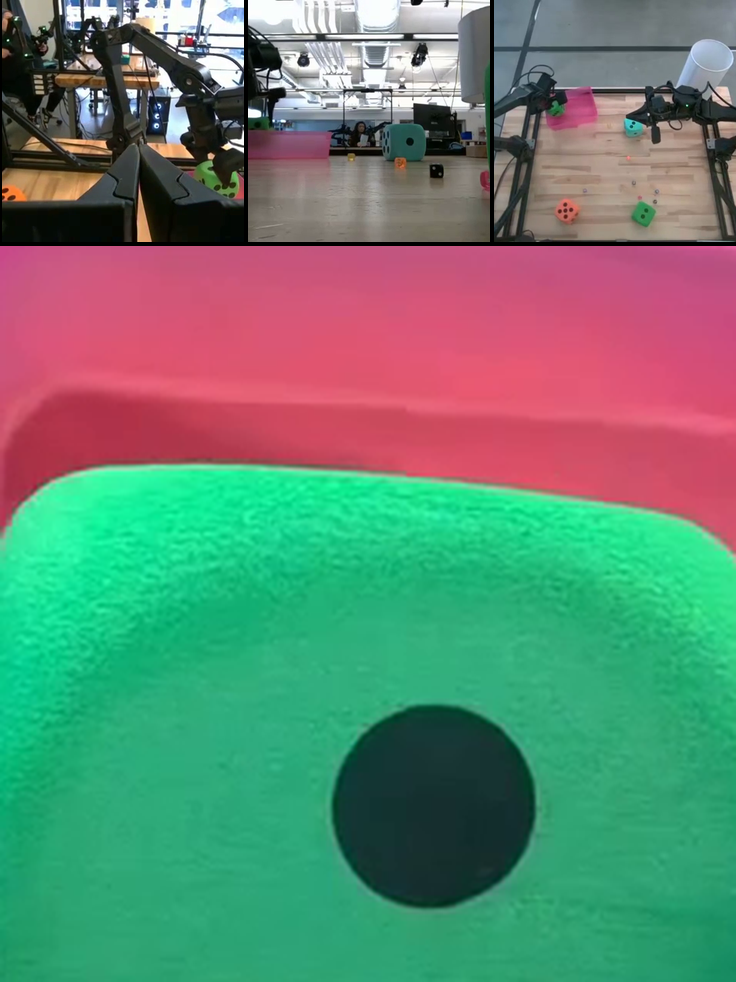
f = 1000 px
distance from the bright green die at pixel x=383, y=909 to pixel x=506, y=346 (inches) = 5.1
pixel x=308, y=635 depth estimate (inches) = 3.2
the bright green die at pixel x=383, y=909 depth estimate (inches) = 3.2
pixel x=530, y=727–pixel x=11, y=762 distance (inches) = 1.7
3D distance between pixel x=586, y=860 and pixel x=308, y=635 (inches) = 1.2
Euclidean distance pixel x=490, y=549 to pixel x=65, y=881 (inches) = 1.7
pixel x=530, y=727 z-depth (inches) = 3.3
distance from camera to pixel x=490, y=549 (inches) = 3.3
